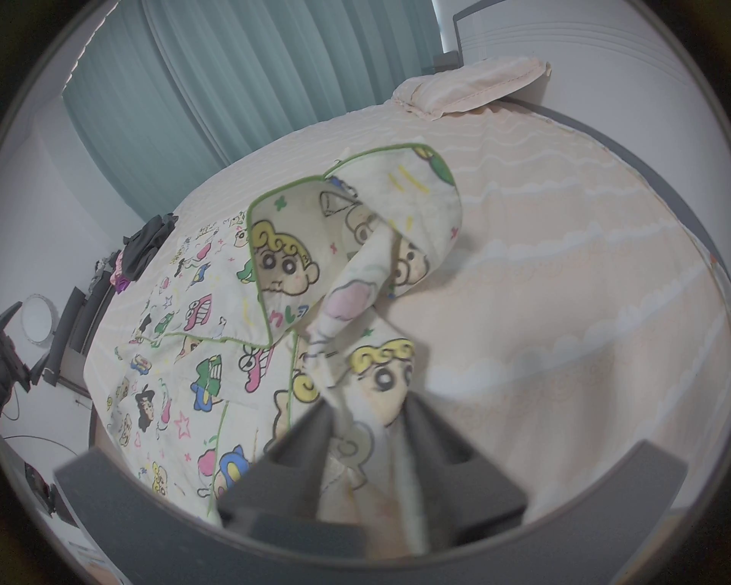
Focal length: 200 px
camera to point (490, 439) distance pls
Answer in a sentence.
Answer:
The camera is 7.4 cm from point (490, 439).
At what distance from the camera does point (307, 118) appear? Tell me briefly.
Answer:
104.2 cm or so.
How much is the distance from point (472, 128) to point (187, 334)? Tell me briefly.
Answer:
Somewhere around 56.5 cm.
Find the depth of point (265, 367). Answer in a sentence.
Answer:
Point (265, 367) sits about 12.2 cm away.
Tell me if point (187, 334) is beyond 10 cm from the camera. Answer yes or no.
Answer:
Yes.
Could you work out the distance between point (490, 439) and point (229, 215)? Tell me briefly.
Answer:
Best guess: 46.2 cm.
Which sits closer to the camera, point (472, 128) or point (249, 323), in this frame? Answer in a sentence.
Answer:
That's point (249, 323).
